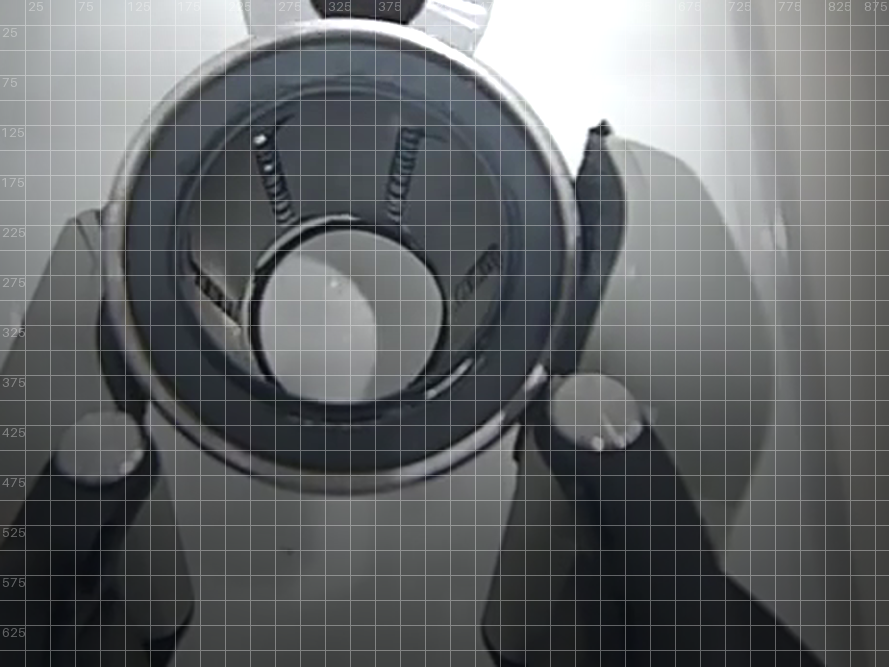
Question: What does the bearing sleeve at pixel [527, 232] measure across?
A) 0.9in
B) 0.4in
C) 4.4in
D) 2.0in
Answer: D)

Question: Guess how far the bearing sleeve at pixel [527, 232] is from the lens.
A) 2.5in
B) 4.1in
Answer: B)

